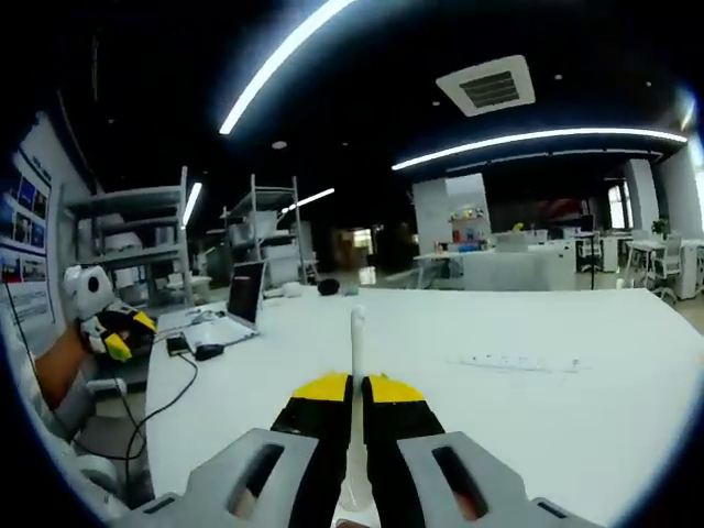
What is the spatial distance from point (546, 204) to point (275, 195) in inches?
206.83

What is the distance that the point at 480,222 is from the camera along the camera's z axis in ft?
11.501

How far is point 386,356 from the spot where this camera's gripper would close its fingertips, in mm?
416

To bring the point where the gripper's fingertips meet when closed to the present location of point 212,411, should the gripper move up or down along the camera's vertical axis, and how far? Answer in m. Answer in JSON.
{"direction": "down", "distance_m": 0.214}

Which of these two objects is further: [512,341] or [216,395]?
[512,341]

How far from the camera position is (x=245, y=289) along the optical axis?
2.718 ft

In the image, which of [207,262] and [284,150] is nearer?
[284,150]

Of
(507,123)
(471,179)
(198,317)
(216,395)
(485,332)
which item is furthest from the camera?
(471,179)

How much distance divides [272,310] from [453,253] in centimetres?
297.2

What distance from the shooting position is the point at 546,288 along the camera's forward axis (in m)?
0.774

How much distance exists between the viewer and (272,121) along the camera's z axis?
231.4 centimetres

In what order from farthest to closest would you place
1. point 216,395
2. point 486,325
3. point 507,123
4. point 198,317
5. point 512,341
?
1. point 507,123
2. point 198,317
3. point 486,325
4. point 512,341
5. point 216,395

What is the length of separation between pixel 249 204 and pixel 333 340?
8.469 ft

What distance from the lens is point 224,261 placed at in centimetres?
563.7

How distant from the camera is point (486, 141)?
2.933 metres

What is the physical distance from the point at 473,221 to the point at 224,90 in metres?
3.997

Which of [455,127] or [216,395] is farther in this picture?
[455,127]

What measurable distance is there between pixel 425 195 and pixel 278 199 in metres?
3.843

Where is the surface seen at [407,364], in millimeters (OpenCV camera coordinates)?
(106, 210, 457)

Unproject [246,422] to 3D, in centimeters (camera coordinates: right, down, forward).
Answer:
(-18.4, 26.1, 29.0)

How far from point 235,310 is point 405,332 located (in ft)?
2.226

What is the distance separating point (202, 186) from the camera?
12.114 feet

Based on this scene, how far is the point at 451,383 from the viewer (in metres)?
0.357

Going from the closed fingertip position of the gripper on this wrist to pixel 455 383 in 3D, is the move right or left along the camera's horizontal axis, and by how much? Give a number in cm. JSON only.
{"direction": "right", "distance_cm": 16.5}

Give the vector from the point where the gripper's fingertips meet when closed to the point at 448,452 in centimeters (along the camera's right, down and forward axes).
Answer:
(1.5, -0.2, -8.1)

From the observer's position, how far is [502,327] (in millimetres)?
538

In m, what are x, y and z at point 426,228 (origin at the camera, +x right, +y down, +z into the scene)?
(1.692, -0.930, 5.518)
